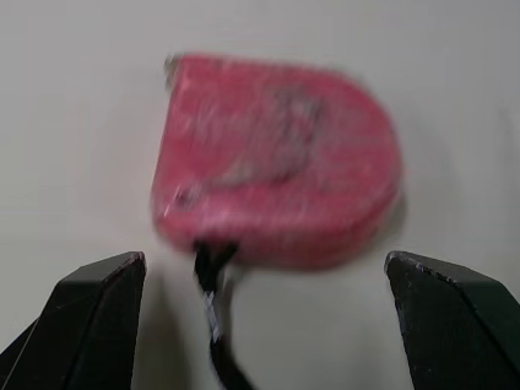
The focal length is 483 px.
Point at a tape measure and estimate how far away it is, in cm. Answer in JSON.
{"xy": [280, 158], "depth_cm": 11.4}
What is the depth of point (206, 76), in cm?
13.0
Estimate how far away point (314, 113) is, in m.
0.124
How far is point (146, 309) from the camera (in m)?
0.107
